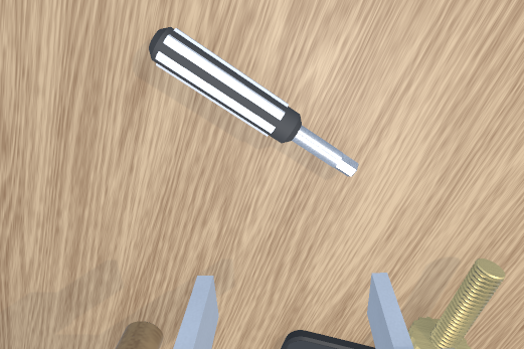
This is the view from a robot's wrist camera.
Q: Is the gripper lined up with the spot at (104, 250) to within 5 cm? (Y/N)
A: N.
Q: how much further does the gripper need to advance to be level with the bolt @ (459, 312)
(in centimeters)
A: 4.5 cm.
Q: up/down in my cam frame to face the screwdriver @ (239, 95)
A: Up.
Q: Distance and direction, both horizontal and vertical, from the gripper's aim to the bolt @ (459, 312) in centimeters?
A: Right by 9.2 cm; down by 6.0 cm.
Q: Is the spot at (342, 244) at a distance of less than 15 cm from the tips of the gripper fingers? (Y/N)
A: Y.
